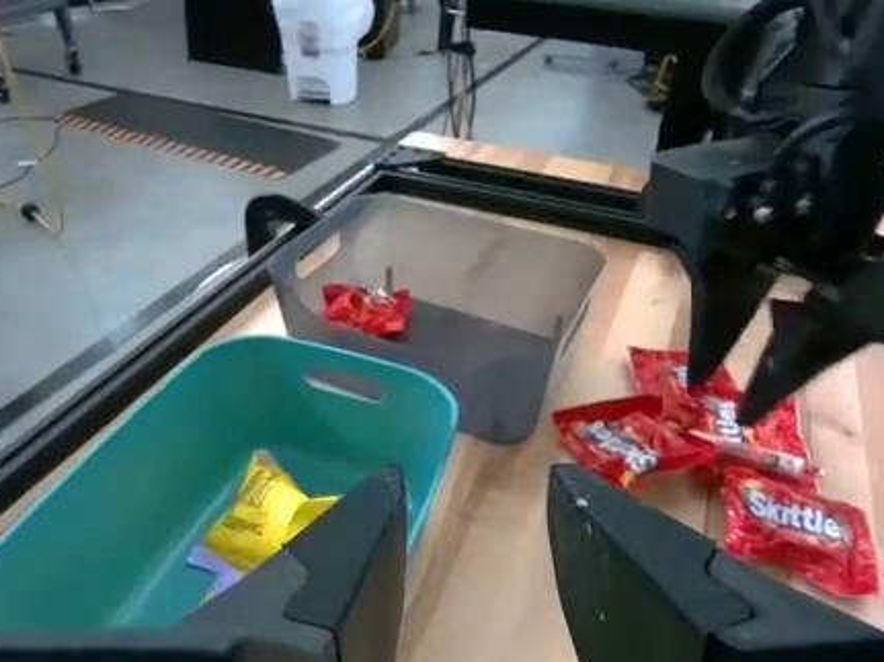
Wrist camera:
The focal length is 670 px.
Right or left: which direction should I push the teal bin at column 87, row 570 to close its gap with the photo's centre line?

right

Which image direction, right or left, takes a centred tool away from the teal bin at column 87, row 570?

right

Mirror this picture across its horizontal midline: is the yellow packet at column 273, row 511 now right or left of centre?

left

